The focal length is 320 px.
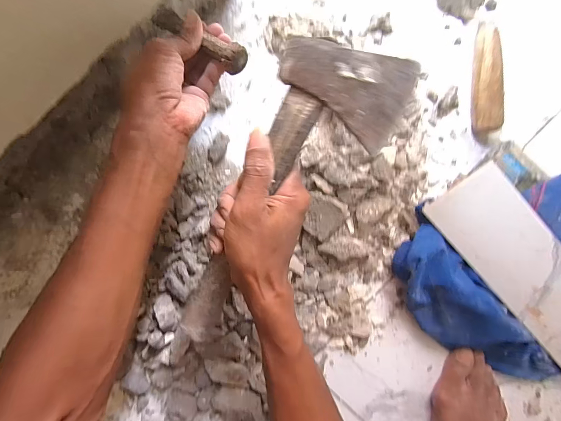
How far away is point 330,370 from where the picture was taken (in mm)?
428

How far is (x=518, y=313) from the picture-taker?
1.363 feet

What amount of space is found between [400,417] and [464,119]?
40.8 centimetres

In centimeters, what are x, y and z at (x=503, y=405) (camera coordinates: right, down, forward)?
(30.2, 26.2, 43.5)

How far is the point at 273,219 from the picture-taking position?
249mm

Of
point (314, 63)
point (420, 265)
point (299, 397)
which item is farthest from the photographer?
point (420, 265)

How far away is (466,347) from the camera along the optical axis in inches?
16.71

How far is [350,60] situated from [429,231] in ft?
0.810

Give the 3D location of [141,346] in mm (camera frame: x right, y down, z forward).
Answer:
(-179, 174, 414)

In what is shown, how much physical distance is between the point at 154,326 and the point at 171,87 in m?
0.285

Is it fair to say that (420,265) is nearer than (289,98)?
No

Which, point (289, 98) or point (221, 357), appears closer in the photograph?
point (289, 98)

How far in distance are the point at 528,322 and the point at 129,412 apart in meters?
0.530

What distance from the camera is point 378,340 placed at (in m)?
0.433

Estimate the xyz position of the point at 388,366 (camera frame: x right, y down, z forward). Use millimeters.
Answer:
(146, 210, 436)

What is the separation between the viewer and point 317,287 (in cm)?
41.7

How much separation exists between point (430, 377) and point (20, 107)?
1.808 ft

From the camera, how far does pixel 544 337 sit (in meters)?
0.422

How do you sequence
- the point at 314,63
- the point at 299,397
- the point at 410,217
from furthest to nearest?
1. the point at 410,217
2. the point at 299,397
3. the point at 314,63

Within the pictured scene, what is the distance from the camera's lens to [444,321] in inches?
15.90

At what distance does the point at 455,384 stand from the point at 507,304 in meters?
0.123

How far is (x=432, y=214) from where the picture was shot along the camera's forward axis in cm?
39.6

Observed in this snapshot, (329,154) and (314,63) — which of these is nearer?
(314,63)
